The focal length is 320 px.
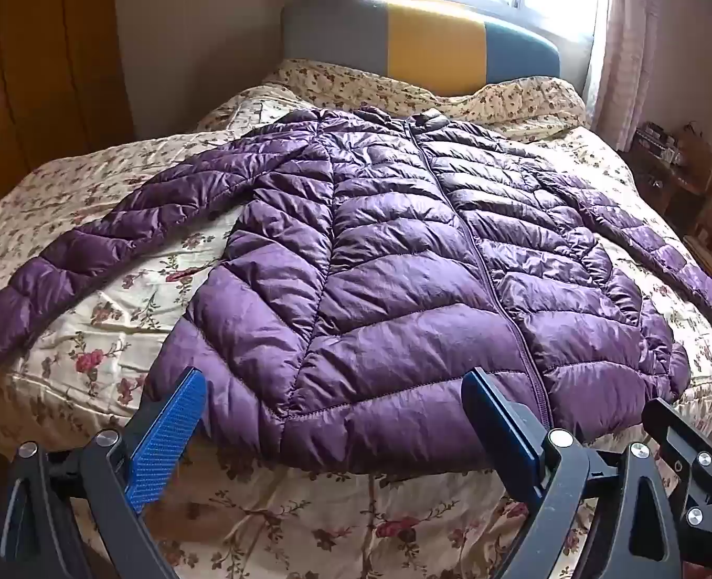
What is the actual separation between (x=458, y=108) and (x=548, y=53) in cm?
54.0

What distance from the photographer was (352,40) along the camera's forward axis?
860mm

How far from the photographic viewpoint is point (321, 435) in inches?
6.33

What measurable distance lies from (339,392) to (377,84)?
1.034 meters

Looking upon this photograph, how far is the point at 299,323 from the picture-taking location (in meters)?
0.213

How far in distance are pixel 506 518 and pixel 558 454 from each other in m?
0.182

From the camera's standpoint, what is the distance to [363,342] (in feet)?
0.657

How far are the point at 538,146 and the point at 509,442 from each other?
1.171 meters

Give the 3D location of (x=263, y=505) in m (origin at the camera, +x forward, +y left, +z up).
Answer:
(0.178, 0.060, -0.147)

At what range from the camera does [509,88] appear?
0.916 meters

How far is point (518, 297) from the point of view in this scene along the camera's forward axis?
0.253 metres

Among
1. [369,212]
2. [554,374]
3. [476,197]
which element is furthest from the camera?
[476,197]

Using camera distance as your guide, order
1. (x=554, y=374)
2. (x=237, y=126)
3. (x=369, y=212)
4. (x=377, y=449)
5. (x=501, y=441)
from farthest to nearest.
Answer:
(x=237, y=126)
(x=369, y=212)
(x=554, y=374)
(x=377, y=449)
(x=501, y=441)

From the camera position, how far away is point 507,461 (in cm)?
8.1

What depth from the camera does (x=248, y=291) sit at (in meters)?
0.226

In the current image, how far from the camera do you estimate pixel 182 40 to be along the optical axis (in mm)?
942

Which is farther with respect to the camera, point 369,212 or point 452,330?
point 369,212

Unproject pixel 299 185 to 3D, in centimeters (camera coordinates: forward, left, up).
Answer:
(32.7, 5.8, 11.0)

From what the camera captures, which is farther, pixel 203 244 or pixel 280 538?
pixel 203 244

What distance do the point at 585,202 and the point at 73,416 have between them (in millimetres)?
684

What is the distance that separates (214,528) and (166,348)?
0.138m

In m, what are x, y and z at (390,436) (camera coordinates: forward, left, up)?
(0.159, -0.019, -0.078)

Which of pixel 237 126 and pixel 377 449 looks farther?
pixel 237 126
